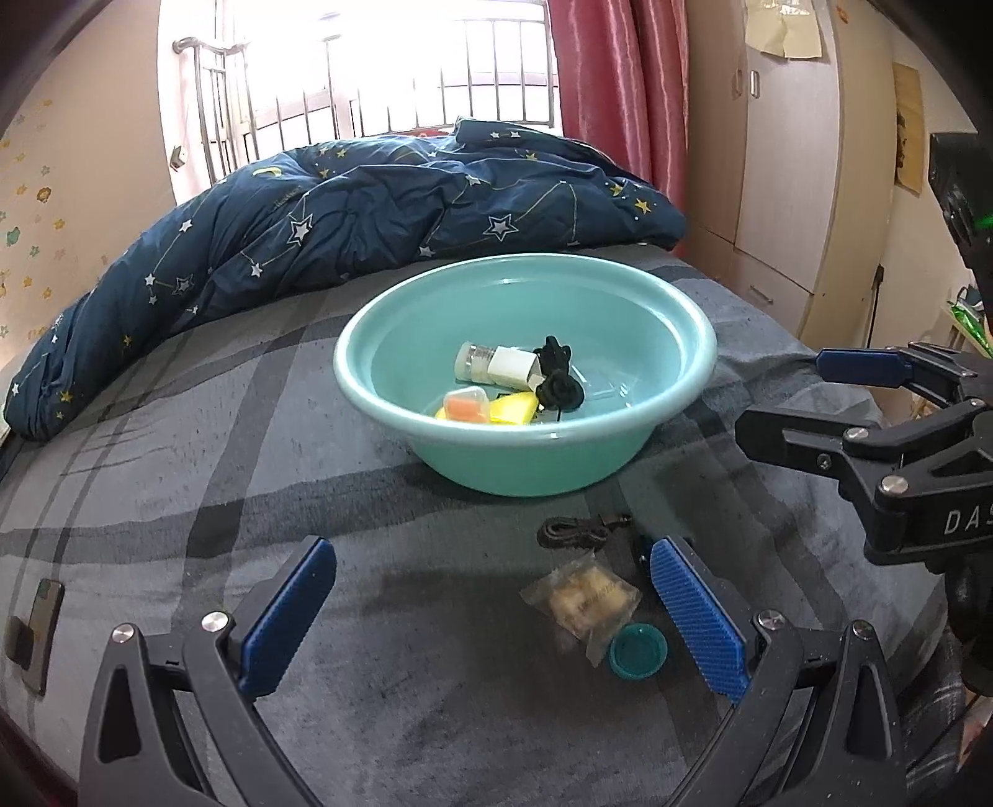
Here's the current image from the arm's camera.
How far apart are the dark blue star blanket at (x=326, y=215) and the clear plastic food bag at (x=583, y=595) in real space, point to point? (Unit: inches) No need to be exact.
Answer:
24 inches
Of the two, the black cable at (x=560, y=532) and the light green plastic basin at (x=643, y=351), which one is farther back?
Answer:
The light green plastic basin
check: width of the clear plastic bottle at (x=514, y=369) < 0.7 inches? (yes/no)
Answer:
No
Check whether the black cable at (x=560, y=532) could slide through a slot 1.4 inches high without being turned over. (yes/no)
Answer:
Yes
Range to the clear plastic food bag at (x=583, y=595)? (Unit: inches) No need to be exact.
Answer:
7 inches
